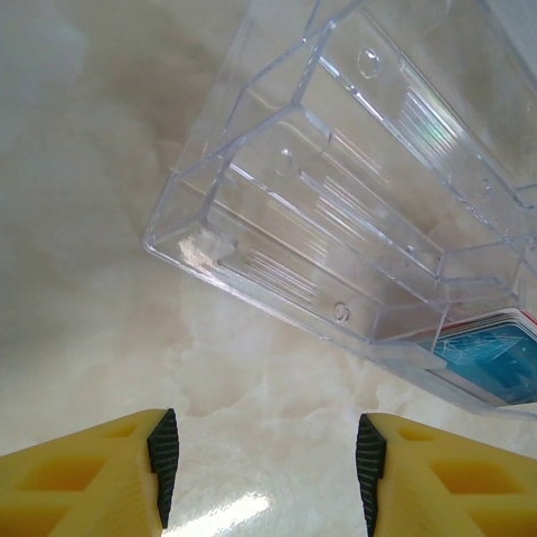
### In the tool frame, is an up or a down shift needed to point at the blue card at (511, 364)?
down

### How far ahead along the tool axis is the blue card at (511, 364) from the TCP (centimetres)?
7

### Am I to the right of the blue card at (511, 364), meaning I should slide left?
Nope

